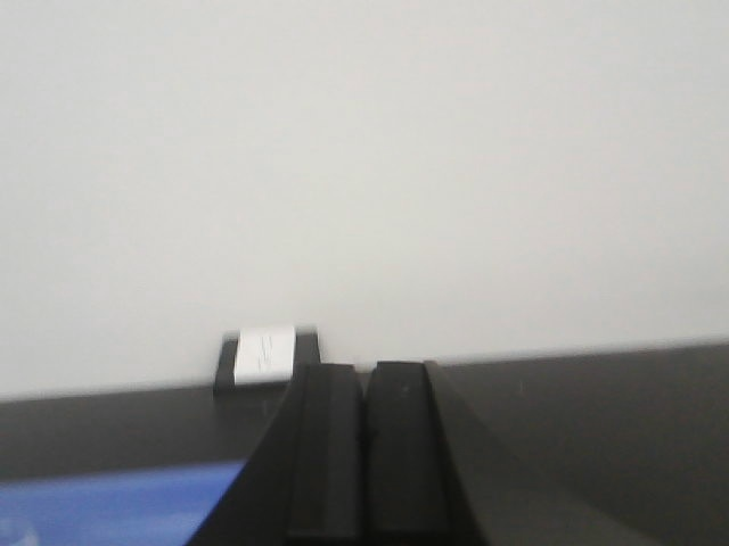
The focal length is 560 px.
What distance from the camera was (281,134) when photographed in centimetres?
86.1

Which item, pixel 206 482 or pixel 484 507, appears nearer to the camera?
pixel 484 507

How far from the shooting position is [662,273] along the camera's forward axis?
86.6 centimetres

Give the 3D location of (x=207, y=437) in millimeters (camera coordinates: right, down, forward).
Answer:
(-197, 230, 712)

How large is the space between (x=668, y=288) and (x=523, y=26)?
45.3cm

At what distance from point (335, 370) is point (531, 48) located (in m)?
0.834

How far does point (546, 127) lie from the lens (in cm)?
84.7

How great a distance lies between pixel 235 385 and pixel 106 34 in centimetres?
55.8

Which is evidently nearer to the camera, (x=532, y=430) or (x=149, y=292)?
(x=532, y=430)

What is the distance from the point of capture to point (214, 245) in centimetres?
88.6

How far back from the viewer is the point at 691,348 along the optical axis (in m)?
0.864

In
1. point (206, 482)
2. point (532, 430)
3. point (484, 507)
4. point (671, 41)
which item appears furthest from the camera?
point (671, 41)

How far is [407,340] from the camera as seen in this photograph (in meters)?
0.895

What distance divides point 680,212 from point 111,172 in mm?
872

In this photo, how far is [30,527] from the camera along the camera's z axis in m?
0.532

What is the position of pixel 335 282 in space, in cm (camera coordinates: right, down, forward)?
(-4.5, 4.3, 88.7)

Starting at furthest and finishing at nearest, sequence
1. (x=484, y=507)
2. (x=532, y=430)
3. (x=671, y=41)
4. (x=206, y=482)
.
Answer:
(x=671, y=41) → (x=532, y=430) → (x=206, y=482) → (x=484, y=507)

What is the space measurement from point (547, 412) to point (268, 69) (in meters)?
0.620

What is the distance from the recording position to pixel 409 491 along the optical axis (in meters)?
0.081

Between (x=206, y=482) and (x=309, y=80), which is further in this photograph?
(x=309, y=80)

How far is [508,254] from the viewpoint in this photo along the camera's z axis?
0.872 m

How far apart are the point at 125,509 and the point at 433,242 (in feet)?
1.776

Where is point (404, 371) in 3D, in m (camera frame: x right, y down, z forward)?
(0.008, 0.023, 0.110)
